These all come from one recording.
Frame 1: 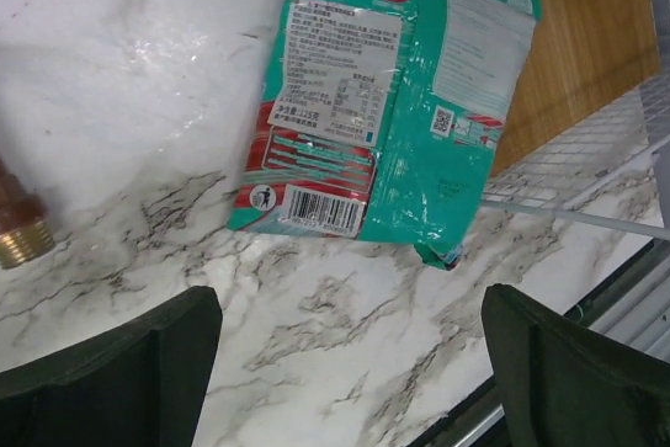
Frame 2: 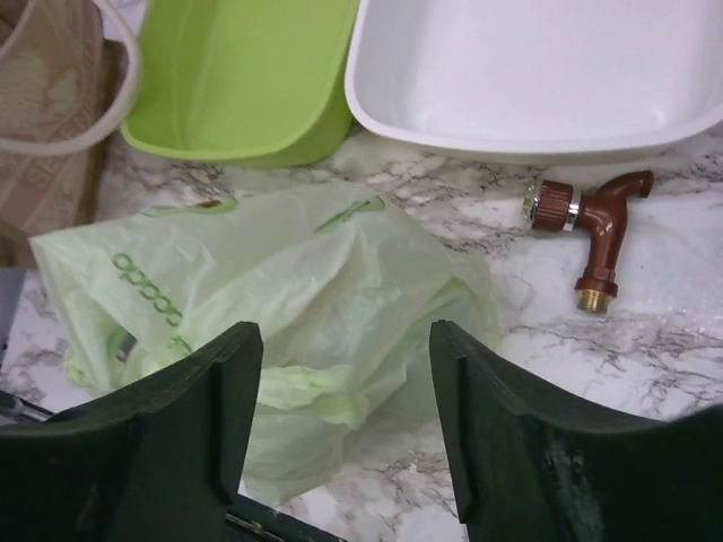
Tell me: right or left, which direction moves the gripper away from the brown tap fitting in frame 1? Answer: right
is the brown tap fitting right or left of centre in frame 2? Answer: right
